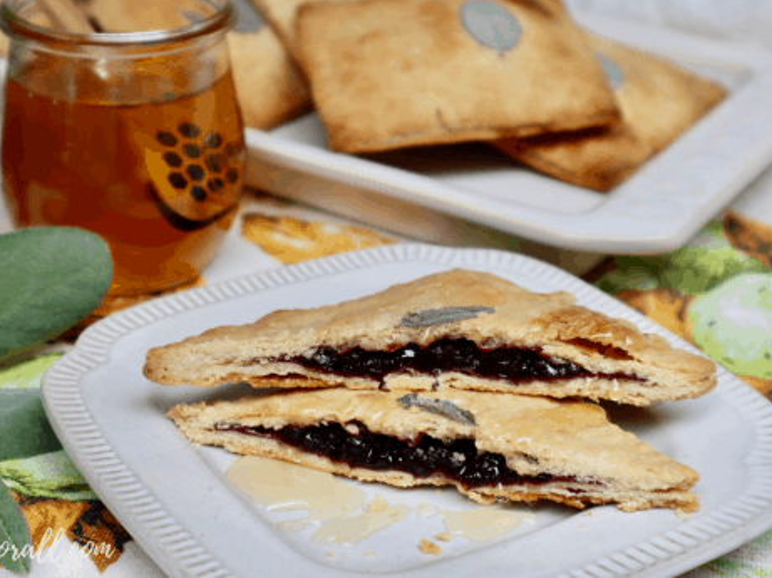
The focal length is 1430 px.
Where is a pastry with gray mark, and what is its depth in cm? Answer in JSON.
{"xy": [441, 345], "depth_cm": 34.6}
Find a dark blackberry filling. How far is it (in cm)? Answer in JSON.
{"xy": [447, 362], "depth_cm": 34.5}
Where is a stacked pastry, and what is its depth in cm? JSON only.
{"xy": [446, 391], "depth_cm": 33.8}
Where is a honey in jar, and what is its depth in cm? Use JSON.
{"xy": [126, 121], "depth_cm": 38.1}
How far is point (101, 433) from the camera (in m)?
0.325
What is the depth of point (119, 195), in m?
0.387
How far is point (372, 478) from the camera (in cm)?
33.1
